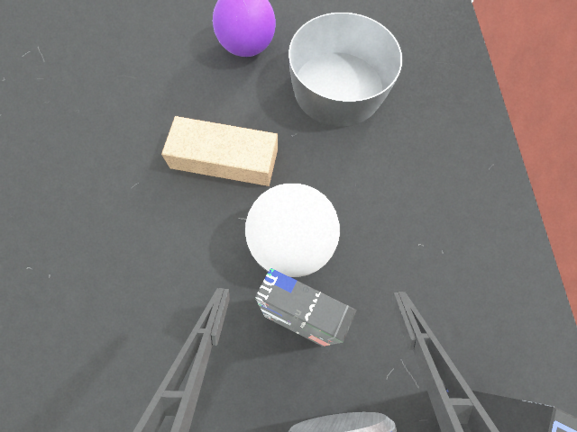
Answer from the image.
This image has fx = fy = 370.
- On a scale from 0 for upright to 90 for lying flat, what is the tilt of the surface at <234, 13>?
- about 55 degrees
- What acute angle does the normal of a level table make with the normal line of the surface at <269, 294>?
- about 0 degrees
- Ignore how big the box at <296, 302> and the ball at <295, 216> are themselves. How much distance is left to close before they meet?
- about 11 millimetres
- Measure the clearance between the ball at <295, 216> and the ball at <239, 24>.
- about 144 millimetres
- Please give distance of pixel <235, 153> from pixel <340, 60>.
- about 150 millimetres
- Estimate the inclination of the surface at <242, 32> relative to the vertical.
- about 26 degrees
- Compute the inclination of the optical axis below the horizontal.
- about 70 degrees
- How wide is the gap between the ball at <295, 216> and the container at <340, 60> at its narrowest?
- about 78 millimetres
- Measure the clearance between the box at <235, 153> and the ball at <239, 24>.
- about 79 millimetres
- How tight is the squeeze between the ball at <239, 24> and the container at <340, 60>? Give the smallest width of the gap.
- about 26 millimetres
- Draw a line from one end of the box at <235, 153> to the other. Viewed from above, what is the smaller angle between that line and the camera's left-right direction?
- about 11 degrees
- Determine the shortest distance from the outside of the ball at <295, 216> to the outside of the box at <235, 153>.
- about 20 millimetres
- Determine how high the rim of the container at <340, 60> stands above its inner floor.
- about 40 millimetres
